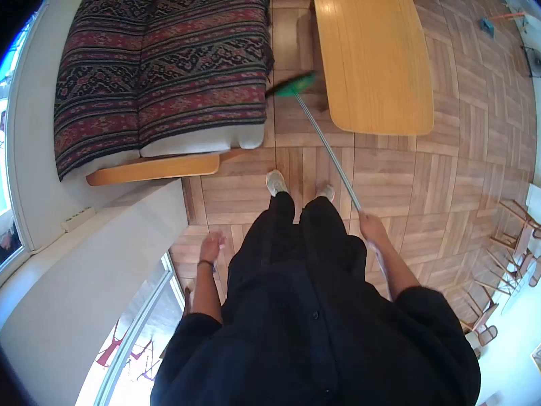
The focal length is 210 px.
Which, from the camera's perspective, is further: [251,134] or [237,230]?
[237,230]

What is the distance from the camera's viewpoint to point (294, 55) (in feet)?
3.438

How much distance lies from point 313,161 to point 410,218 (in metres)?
0.932

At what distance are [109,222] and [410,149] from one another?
6.134 ft

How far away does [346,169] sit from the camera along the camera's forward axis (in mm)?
1284

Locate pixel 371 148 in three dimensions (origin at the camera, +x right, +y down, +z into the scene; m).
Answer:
(0.650, -0.359, 1.221)

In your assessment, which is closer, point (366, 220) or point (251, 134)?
point (366, 220)

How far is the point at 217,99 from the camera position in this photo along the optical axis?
2.557 feet

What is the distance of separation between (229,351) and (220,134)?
0.789 meters

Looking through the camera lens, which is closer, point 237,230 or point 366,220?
point 366,220

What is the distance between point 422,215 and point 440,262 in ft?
2.422

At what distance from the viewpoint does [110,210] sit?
2.485 feet

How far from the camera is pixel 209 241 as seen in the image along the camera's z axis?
0.600m

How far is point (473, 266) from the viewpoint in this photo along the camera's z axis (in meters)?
1.593

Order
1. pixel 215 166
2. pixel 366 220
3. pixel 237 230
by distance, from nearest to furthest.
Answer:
pixel 366 220, pixel 215 166, pixel 237 230

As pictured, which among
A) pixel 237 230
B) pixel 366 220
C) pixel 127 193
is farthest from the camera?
pixel 237 230

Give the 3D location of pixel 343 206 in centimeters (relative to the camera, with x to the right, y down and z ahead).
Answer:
(46.4, 2.0, 127.7)

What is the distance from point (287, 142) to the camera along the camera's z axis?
124.9cm

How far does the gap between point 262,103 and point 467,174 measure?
1.835 metres

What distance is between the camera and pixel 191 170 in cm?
68.1

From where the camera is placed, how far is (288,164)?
128.1 centimetres

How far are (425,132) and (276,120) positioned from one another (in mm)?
858

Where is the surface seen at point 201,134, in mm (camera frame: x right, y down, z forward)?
(-305, -297, 842)
